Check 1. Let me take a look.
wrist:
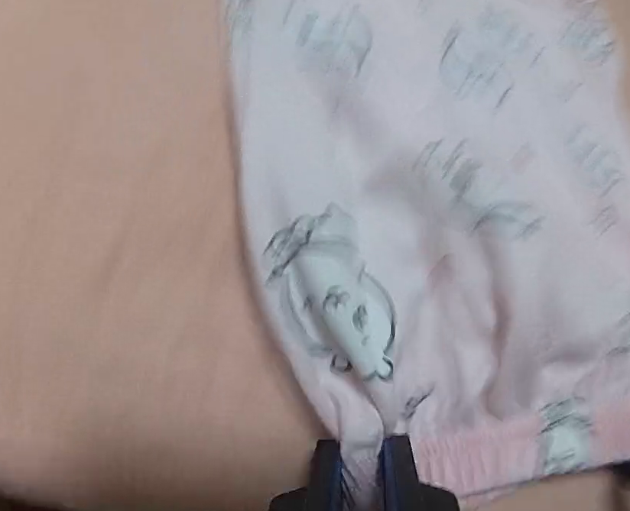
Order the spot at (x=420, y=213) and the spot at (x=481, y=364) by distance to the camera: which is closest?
The spot at (x=481, y=364).
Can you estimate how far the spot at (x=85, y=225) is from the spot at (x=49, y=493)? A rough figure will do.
8 centimeters.
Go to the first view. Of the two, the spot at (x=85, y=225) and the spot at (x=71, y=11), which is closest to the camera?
The spot at (x=85, y=225).
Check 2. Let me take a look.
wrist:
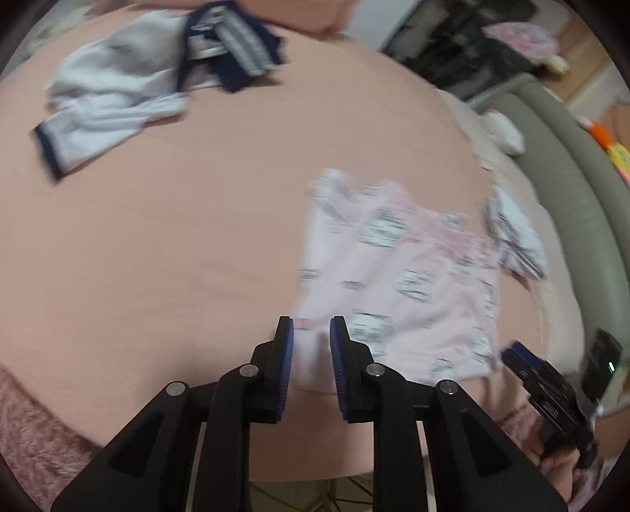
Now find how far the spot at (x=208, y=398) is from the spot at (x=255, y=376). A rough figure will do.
2 centimeters.
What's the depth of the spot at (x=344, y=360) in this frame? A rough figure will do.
8 centimeters.
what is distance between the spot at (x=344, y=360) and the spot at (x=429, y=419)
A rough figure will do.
4 centimeters.
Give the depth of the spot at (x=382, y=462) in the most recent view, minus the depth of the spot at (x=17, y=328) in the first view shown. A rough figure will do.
-8 centimeters.
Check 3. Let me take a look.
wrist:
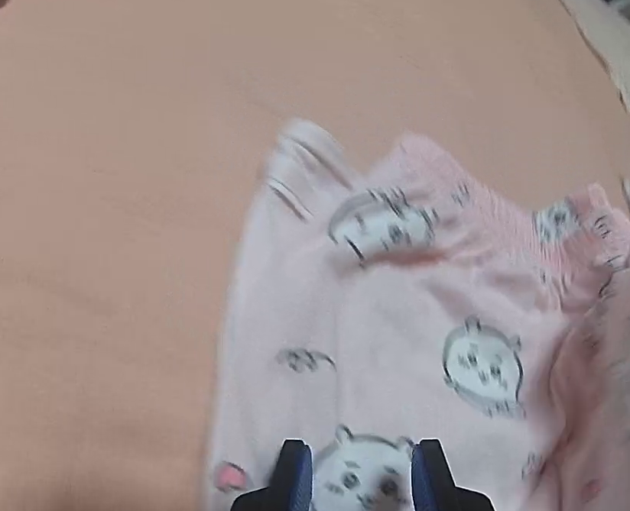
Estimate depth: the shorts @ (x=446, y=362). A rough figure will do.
16 centimeters.
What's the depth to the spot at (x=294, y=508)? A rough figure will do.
8 centimeters.
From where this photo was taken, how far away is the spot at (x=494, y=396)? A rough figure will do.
15 centimeters.
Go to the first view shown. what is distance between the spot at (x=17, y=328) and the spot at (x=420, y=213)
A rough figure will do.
14 centimeters.
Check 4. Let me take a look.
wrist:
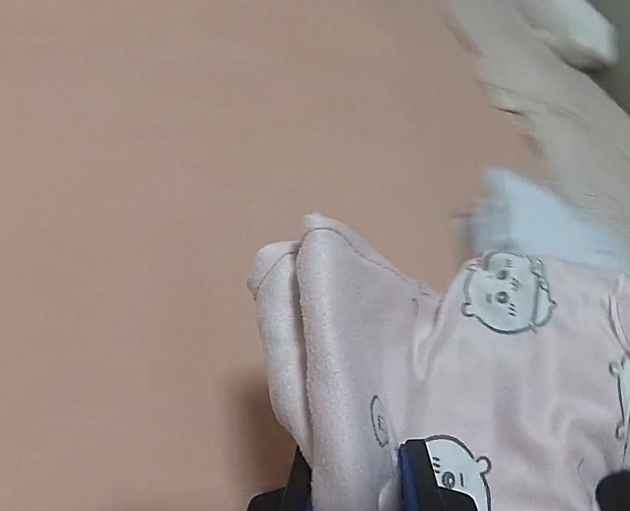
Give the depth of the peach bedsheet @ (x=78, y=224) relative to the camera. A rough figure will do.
23 centimeters.
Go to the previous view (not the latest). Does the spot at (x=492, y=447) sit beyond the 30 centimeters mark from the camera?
No.
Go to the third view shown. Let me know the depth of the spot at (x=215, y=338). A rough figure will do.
14 centimeters.
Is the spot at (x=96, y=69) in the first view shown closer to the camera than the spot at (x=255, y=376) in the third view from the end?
No.
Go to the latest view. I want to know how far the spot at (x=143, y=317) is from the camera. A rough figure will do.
21 centimeters.
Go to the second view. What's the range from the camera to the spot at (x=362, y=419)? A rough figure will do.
6 centimeters.
